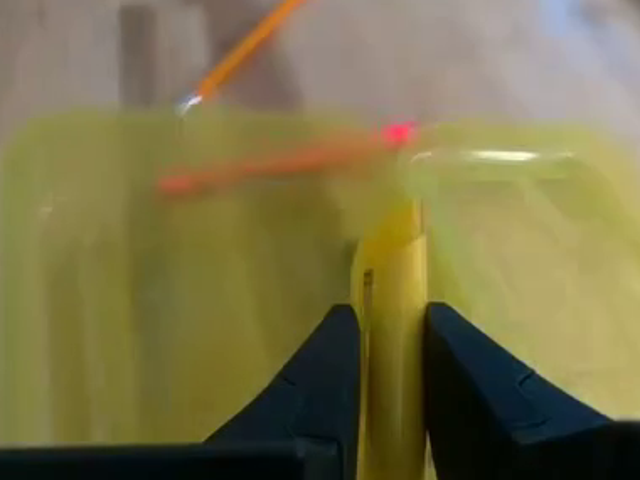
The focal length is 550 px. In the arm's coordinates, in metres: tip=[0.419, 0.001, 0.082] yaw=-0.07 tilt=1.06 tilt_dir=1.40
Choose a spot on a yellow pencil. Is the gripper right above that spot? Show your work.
Yellow pencil: at (391, 290)
Spot straight below the gripper: (386, 327)
Gap right in the picture ≈ -0.002 m
Gap up in the picture ≈ 0.001 m
Picture right, in the arm's axes = (cos(yaw), sin(yaw)) = (cos(-0.07), sin(-0.07)) = (0.998, -0.070)
Picture up, in the arm's axes = (-sin(yaw), cos(yaw)) = (0.070, 0.998)
Move = gap right · picture right + gap up · picture up = -0.002 · (0.998, -0.070) + 0.001 · (0.070, 0.998) = (-0.002, 0.001) m
Goal = tip + move = (0.419, 0.001) + (-0.002, 0.001) = (0.417, 0.002) m
Distance to move = √((-0.002)² + 0.001²) = 0.002 m
Lined up (within 0.02 m)? 0.002 < 0.02, so yes
